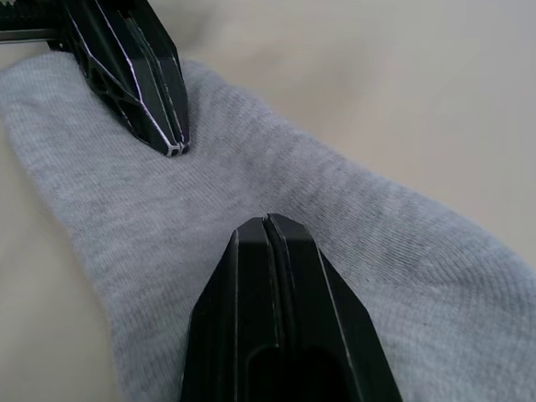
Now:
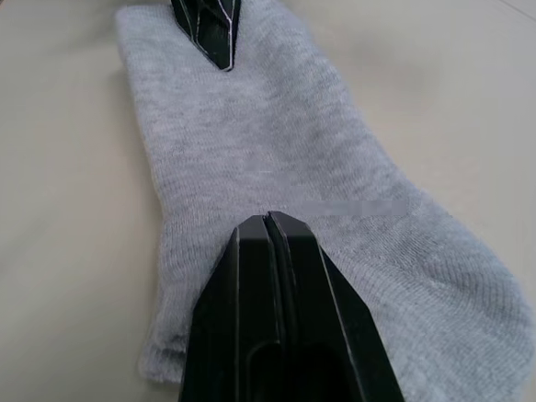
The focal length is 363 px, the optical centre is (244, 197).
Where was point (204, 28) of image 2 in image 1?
moved
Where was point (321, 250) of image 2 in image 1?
on the gripper
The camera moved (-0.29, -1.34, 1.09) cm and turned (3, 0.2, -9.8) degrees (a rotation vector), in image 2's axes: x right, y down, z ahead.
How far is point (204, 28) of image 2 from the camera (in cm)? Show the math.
Same point in image 1: it moved, so can't triangulate
Depth by eye: about 14.0 cm
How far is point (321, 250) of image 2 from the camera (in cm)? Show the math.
Same point in image 1: it moves with the camera, so can't triangulate
Depth by eye: about 7.3 cm
